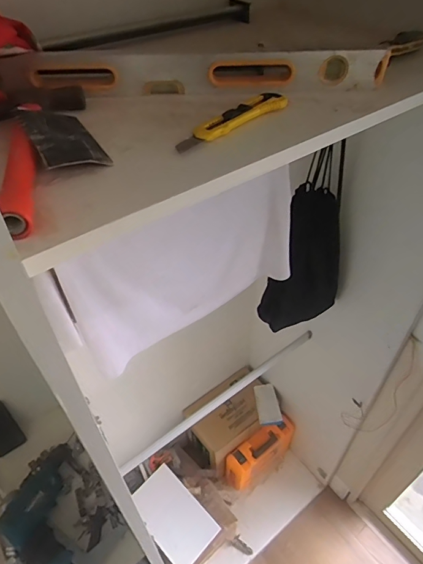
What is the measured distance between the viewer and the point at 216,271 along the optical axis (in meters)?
0.833

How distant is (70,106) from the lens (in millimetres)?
491

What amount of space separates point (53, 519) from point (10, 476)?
170mm

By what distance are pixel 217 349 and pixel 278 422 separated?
41.1 cm

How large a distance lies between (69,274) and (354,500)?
5.739 feet

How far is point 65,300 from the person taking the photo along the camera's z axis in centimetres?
60.4

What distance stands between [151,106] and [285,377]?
1370 millimetres

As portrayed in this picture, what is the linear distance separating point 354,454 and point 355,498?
252mm

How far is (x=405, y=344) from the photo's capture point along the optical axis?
1094mm

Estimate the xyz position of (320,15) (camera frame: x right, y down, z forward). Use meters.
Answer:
(0.223, -0.546, 0.824)

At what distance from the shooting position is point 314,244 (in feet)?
3.322

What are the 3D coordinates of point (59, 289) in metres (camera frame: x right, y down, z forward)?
(-0.222, 0.010, 0.586)

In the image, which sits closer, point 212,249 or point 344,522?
point 212,249

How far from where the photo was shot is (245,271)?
0.876 metres

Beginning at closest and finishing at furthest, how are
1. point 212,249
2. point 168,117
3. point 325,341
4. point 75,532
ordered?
point 168,117
point 212,249
point 75,532
point 325,341

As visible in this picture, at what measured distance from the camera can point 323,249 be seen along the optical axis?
3.342 ft

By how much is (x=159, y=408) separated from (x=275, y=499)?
26.75 inches

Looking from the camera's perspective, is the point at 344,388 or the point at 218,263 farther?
the point at 344,388

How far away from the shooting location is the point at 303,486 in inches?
73.11

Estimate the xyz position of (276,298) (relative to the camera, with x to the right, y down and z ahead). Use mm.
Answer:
(172, 44, 1063)

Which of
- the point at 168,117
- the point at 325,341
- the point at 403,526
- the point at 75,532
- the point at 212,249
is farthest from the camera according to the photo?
the point at 403,526

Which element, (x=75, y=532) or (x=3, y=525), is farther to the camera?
(x=75, y=532)

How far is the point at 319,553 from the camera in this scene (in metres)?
1.690
